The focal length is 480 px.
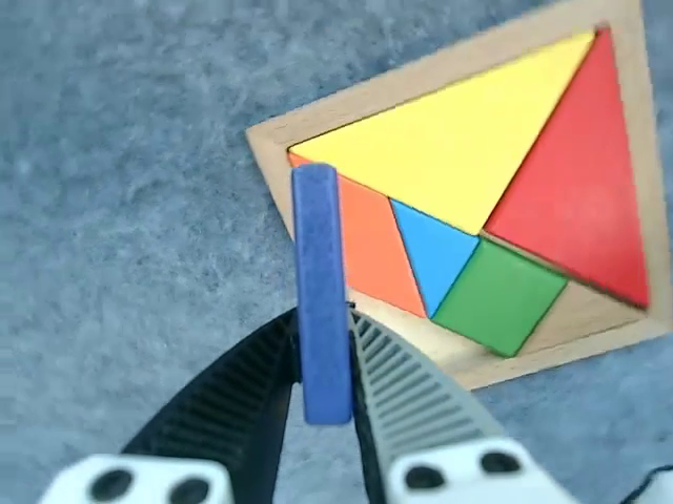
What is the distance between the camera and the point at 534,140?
154mm

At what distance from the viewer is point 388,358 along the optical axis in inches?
4.10

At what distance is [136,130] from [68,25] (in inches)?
1.40

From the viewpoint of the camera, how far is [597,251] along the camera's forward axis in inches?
6.67

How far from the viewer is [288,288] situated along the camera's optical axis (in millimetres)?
178

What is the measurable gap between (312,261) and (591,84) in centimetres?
11.0

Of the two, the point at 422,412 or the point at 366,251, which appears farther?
the point at 366,251

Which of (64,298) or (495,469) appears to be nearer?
(495,469)

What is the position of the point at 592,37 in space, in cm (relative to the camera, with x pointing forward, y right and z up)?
(14.2, 7.9, 6.2)

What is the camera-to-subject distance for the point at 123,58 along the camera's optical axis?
0.492 feet

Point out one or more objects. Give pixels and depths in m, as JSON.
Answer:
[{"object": "wooden tray", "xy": [422, 84], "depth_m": 0.148}, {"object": "yellow triangle", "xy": [452, 137], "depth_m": 0.154}]

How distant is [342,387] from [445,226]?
3.33 inches

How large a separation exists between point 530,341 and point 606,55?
102 millimetres

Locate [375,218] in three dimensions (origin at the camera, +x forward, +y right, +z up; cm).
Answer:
(16.5, 1.7, 1.0)

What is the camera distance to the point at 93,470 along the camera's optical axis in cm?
7.4

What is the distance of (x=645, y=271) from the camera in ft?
0.569

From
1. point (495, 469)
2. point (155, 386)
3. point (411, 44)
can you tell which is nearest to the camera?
point (495, 469)

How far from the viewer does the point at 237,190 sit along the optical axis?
6.46 inches
